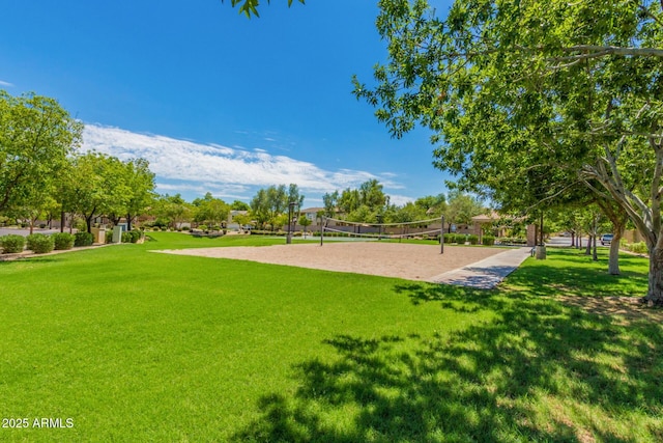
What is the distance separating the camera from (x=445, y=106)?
5977 millimetres

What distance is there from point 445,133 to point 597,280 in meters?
6.38

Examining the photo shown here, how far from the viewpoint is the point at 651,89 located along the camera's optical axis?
4973mm

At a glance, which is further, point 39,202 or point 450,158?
point 39,202

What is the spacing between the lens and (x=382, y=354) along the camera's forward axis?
12.1 feet

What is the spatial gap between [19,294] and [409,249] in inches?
760

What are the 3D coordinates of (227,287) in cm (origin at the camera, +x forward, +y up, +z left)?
(718, -154, 242)

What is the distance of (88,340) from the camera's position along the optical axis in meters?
3.85

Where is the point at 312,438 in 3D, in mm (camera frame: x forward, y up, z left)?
(2209, -1550, 137)

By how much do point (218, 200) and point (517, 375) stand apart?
165 ft

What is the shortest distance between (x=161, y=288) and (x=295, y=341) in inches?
173

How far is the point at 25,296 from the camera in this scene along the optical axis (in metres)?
5.98

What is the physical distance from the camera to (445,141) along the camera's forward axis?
10.0m

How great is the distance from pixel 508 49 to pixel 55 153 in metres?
15.3

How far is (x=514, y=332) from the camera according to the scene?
15.0 ft

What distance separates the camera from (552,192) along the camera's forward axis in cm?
918

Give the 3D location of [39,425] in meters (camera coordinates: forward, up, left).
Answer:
(2.28, -1.51, 2.16)

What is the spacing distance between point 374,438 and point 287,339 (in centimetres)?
206

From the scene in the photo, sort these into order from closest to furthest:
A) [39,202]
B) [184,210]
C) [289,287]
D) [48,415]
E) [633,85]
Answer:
[48,415] < [633,85] < [289,287] < [39,202] < [184,210]

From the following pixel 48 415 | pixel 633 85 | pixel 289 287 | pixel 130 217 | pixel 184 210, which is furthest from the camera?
pixel 184 210

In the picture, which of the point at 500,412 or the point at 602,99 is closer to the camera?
the point at 500,412

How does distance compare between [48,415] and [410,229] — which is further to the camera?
[410,229]

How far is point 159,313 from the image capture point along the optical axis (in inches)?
199
